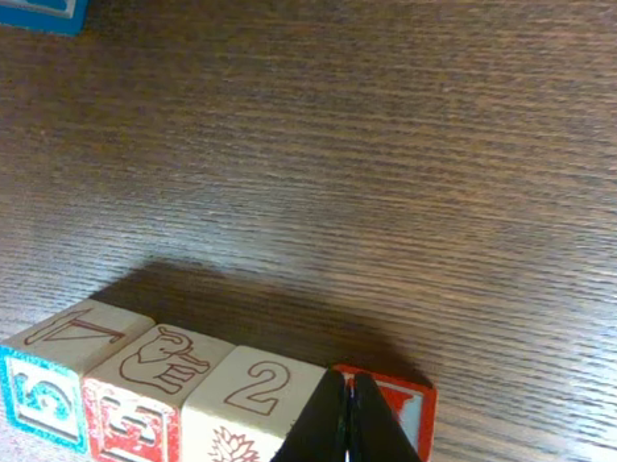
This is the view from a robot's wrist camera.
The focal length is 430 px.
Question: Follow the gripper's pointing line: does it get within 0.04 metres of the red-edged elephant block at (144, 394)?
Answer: No.

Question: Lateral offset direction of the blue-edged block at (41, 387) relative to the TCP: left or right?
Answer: left

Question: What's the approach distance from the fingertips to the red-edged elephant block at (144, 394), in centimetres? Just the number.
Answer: 0.8

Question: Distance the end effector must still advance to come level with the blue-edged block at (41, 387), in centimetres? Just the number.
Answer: 1.6

